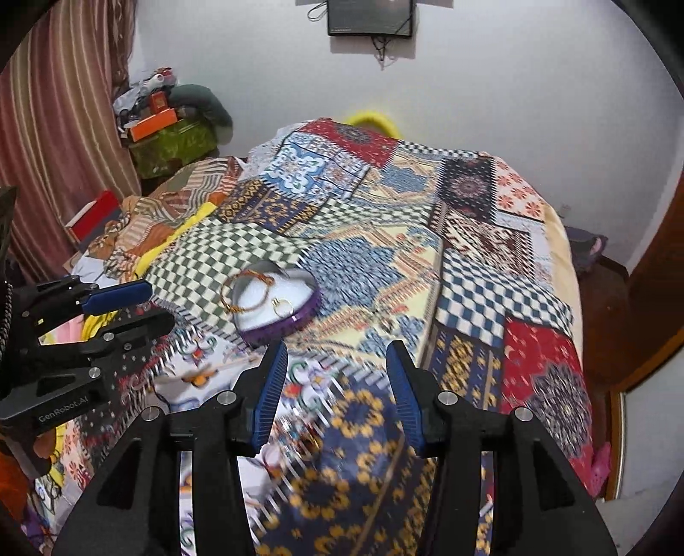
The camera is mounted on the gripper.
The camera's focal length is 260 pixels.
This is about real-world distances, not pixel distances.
How far is point x=402, y=164 to point x=387, y=181?
0.110 m
Give me the depth of point x=402, y=164.
0.634 m
What depth would a depth sensor at the camera report for point x=326, y=393?
0.202 m
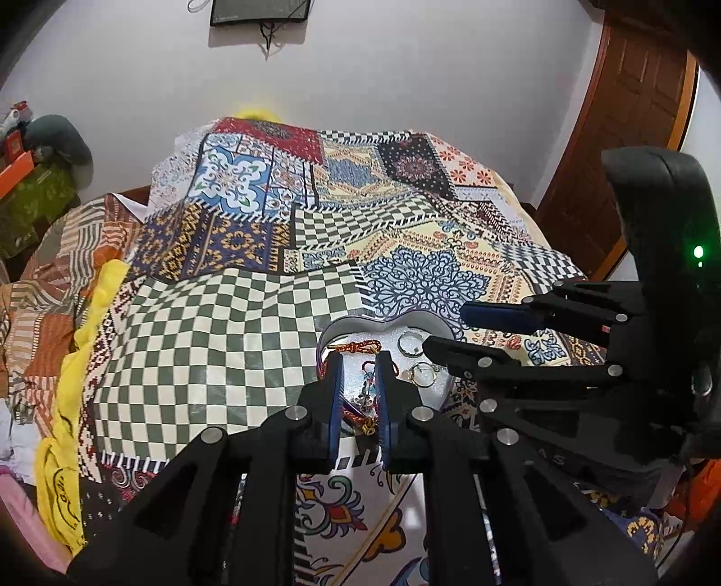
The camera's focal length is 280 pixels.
How far is point x=429, y=80 to point x=439, y=352?
1.448 m
Give me the depth of point x=129, y=373.
0.156 m
What depth would a depth sensor at the camera report for point x=429, y=80?
1.061 m
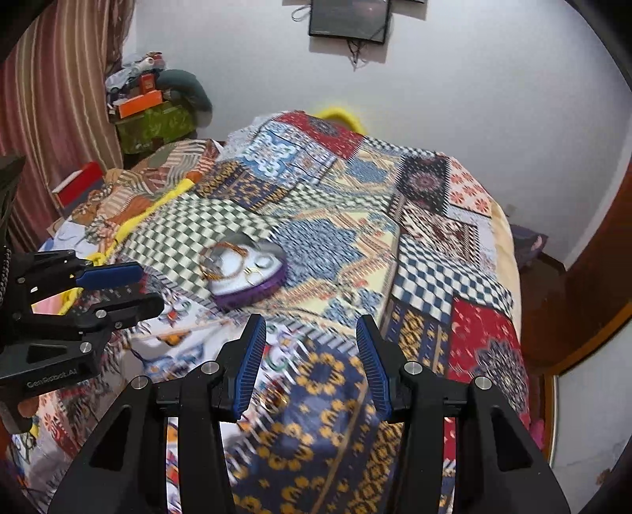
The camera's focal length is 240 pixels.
How far is point x=493, y=270 to point x=446, y=445?
0.390 m
Give me the depth of point x=375, y=384.
0.080 m
What depth would a depth sensor at the camera report for point x=395, y=411?
0.061 m
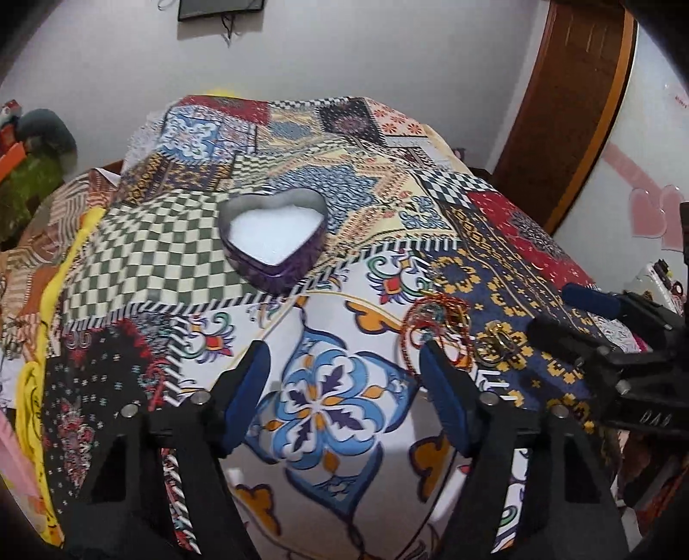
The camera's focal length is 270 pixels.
How far is point x=472, y=396 to point x=438, y=228?
0.186 m
Give me the depth of point x=438, y=228.
0.234 m
What depth would a depth sensor at the camera report for point x=315, y=500?
0.085 m
